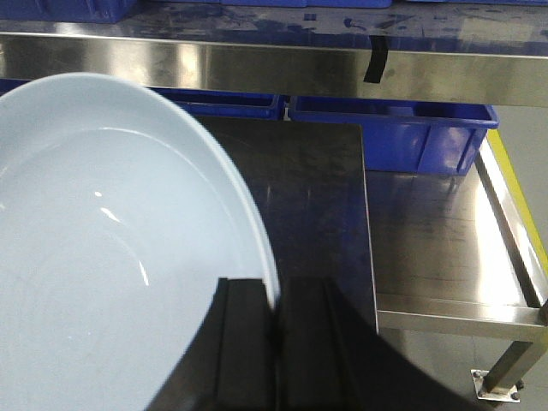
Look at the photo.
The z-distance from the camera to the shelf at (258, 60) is 484 millimeters.
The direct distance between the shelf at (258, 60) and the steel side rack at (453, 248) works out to 673 millimeters.
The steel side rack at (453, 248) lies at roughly 936 millimeters from the camera.
